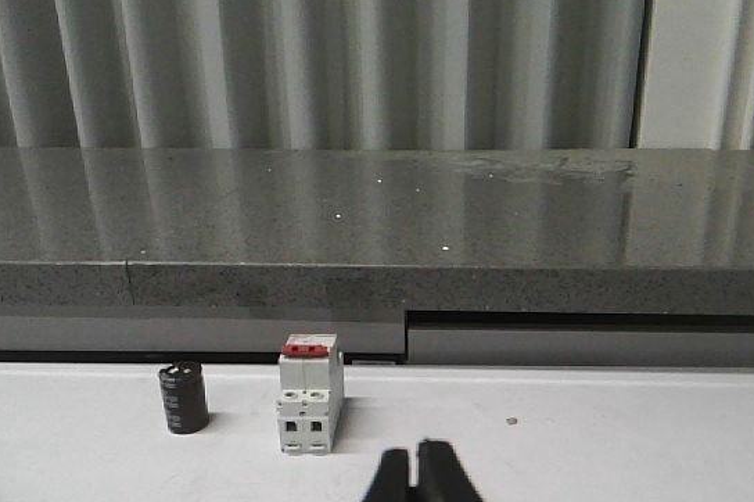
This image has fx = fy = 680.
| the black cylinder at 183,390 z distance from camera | 48.7 cm |
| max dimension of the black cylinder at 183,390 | 5.2 cm |
